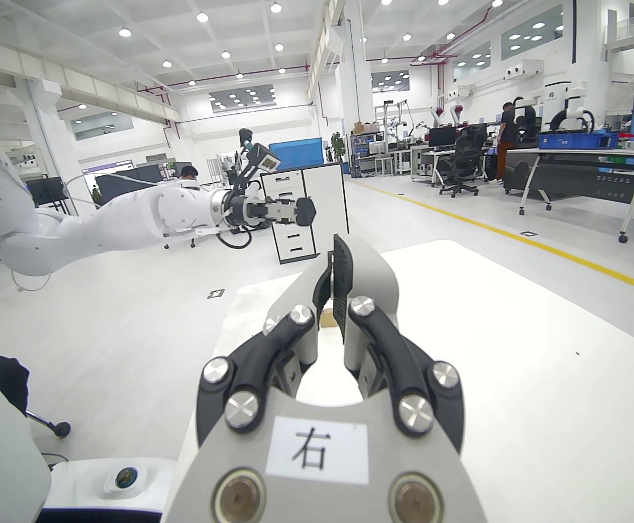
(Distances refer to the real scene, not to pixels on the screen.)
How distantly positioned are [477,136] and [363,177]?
314.9cm

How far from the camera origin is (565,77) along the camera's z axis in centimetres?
439.4

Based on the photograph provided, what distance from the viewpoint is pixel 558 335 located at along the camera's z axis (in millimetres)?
314

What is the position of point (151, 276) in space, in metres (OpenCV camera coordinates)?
(-2.010, 0.298, 2.644)

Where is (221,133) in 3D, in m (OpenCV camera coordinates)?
(-2.821, -3.201, 6.323)

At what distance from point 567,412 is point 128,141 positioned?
8.38 meters

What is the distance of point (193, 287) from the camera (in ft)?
7.09

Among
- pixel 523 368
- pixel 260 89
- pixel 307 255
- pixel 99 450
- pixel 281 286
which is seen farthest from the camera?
pixel 260 89

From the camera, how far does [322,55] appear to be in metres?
5.34

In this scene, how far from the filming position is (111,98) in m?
4.95

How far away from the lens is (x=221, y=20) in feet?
13.71

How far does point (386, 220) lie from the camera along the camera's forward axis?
134.19 inches

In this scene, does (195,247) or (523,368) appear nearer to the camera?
(523,368)

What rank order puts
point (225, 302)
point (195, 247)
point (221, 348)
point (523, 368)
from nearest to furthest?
point (523, 368)
point (221, 348)
point (225, 302)
point (195, 247)

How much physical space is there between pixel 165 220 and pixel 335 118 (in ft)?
23.42

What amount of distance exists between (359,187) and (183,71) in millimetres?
5564

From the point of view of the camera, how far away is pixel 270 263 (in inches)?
94.15

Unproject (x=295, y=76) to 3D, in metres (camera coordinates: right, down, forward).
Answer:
(-0.793, -4.741, 6.301)

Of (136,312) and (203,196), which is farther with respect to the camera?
(136,312)

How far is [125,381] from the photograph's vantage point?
1231mm

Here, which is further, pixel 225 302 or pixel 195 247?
pixel 195 247

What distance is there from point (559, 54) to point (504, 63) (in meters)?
1.16

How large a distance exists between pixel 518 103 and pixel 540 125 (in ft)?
1.53
